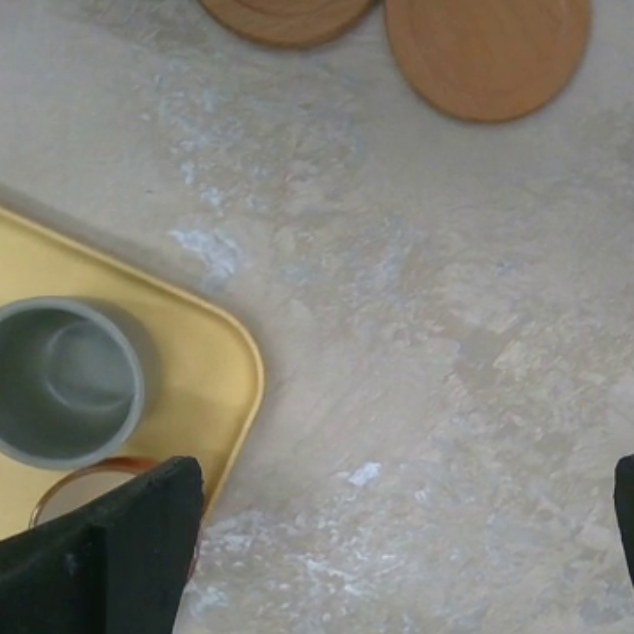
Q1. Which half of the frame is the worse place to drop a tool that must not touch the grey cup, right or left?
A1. left

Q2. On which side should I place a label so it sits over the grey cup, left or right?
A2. left

